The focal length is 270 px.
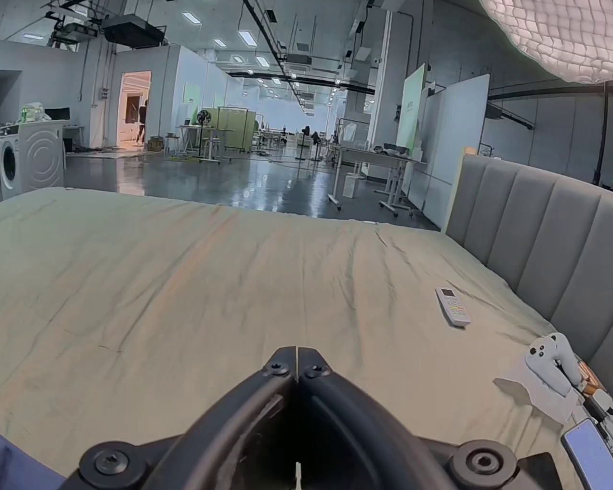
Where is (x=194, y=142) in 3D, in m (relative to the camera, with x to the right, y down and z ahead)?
(-2.695, -2.451, 5.854)

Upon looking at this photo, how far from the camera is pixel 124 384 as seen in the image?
0.845ft

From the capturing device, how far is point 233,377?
31.7 centimetres

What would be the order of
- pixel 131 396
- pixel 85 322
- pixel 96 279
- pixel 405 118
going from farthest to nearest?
pixel 405 118 → pixel 96 279 → pixel 85 322 → pixel 131 396

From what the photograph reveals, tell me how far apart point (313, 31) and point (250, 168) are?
4800 millimetres

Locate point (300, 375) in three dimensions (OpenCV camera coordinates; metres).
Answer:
(-0.002, 0.046, 0.087)

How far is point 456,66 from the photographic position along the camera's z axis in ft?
17.899

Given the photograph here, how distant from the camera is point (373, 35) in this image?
5.374 meters

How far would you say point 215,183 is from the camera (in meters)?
3.688

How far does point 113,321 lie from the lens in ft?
1.137

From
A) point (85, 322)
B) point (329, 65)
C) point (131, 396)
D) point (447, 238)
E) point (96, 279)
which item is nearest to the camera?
point (131, 396)

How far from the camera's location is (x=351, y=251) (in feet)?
2.490

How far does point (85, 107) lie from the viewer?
4858 mm

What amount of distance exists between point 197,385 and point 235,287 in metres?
0.236

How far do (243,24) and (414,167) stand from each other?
5.894 metres

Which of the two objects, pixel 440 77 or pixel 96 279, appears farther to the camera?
pixel 440 77

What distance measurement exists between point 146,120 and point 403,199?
653.6 centimetres

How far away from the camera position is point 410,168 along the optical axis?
4052mm

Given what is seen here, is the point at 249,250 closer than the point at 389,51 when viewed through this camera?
Yes

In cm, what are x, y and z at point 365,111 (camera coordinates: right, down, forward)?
(158.1, -354.3, 653.6)

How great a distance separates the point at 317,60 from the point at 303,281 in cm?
797.4

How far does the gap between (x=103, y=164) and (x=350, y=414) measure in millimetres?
5986

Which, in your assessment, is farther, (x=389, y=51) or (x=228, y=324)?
(x=389, y=51)
